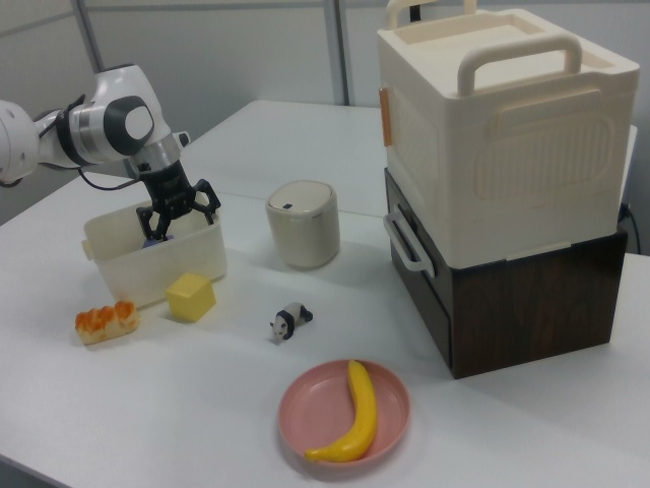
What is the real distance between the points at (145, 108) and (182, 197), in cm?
19.8
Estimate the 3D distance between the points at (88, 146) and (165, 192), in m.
0.175
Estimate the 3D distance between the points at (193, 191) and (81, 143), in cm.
24.2
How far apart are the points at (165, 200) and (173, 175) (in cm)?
5.9
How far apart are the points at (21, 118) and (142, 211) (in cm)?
36.9
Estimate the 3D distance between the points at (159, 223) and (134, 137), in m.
0.223
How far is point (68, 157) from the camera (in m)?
0.987
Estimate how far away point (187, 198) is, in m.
1.155
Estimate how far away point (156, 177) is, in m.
1.092
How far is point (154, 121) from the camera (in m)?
1.055
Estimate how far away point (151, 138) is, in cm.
105.6
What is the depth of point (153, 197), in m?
1.120
